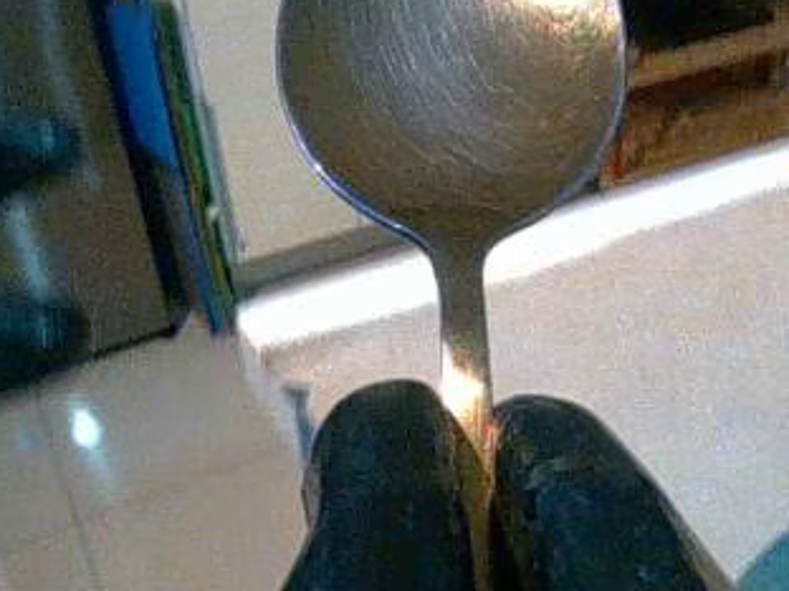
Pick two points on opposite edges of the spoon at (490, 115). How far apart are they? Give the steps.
Actual span ≈ 3.9 cm
Edge pixels: (345, 196), (624, 42)
Span in pixels = √((624 - 345)² + (196 - 42)²) = 319 px
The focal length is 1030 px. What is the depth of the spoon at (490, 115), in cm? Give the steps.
Depth = focal length × actual span / span in pixels = 1030 × 3.9 / 319 = 12.6 cm
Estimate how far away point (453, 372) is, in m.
0.111
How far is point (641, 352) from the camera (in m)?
0.315
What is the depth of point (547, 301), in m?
0.352
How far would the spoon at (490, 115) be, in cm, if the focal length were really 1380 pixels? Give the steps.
Depth = focal length × actual span / span in pixels = 1380 × 3.9 / 319 = 16.9 cm
